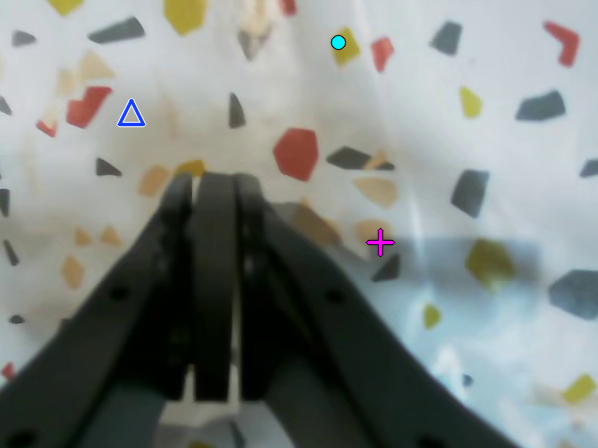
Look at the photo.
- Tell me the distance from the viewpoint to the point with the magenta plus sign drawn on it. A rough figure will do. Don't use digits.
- one hundred forty-eight millimetres
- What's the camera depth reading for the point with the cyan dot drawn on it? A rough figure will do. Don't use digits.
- one hundred forty millimetres
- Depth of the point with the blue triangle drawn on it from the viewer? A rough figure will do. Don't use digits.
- one hundred forty-nine millimetres
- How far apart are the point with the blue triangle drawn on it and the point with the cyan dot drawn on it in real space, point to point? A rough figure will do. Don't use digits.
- sixty-one millimetres
